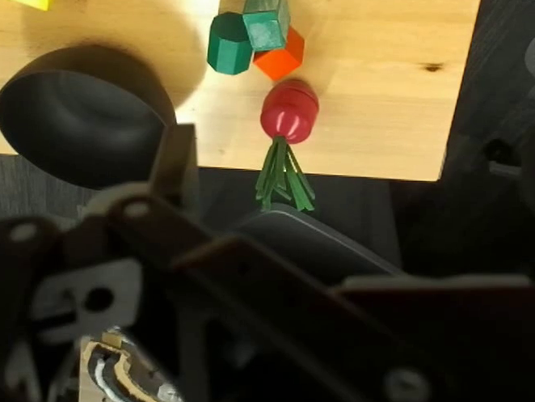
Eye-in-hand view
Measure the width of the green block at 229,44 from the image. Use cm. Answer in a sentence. That'd be about 3.4 centimetres.
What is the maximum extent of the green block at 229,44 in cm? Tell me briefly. Around 5.2 centimetres long.
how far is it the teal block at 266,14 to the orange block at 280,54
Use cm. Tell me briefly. Around 4.9 centimetres, point to point.
